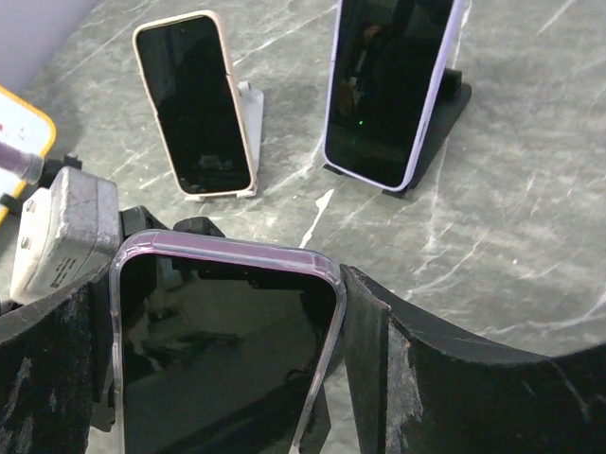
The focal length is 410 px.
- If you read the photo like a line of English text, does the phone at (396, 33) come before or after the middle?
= after
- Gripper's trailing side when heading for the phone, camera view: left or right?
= left
